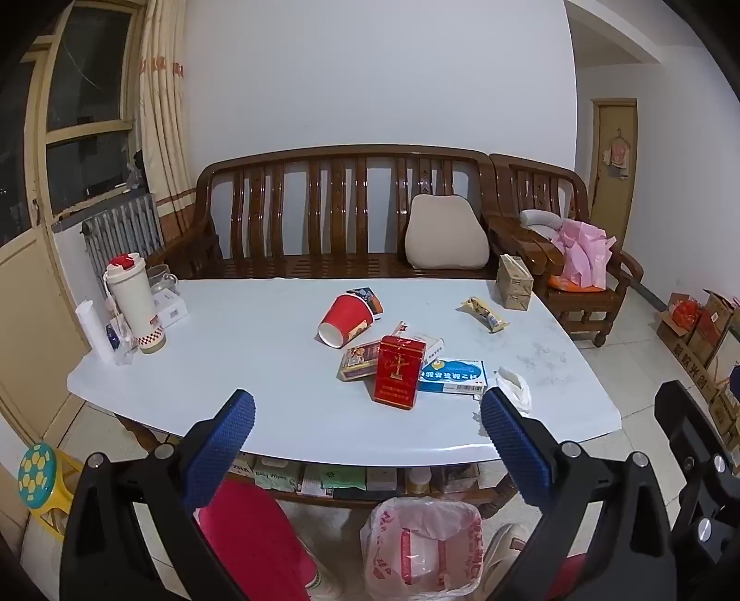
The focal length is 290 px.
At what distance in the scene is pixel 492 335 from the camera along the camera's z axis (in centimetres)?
49.5

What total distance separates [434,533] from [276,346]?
0.572 m

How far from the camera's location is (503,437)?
3.32 inches

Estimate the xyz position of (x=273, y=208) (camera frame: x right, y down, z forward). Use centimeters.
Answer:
(-53.1, -57.4, 145.2)

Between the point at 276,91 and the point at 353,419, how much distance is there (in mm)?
1660

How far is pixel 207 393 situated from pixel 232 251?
1356 millimetres

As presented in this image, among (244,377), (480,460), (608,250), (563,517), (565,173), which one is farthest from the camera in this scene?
(565,173)

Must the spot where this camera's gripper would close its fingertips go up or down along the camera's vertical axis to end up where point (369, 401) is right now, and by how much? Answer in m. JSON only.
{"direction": "down", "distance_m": 0.091}

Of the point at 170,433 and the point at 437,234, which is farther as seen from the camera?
the point at 437,234

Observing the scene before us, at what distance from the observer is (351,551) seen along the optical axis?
1.791 feet

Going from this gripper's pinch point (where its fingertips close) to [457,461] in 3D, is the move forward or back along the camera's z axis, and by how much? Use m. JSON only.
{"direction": "forward", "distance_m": 0.167}

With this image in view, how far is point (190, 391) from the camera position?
381mm

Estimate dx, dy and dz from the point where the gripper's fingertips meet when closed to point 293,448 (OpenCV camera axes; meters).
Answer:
(-0.092, 0.136, 0.185)

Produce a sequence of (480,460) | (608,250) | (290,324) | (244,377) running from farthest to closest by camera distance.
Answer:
(608,250)
(290,324)
(244,377)
(480,460)

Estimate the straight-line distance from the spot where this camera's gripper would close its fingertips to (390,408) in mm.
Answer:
257

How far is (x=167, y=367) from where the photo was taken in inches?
16.67

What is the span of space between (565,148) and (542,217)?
1.968 ft

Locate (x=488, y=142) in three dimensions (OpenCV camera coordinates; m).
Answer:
(0.681, -0.955, 1.295)

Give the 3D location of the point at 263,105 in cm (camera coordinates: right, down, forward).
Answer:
(-58.8, -115.6, 120.5)

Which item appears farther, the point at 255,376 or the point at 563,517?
the point at 255,376

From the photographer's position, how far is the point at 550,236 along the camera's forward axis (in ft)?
4.096

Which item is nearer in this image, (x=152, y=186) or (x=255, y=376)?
(x=255, y=376)

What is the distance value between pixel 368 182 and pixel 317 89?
2.046 feet

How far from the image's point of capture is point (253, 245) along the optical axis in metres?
1.501

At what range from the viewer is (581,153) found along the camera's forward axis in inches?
91.43

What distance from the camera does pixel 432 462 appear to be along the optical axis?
300mm

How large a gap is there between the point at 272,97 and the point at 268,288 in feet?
4.175
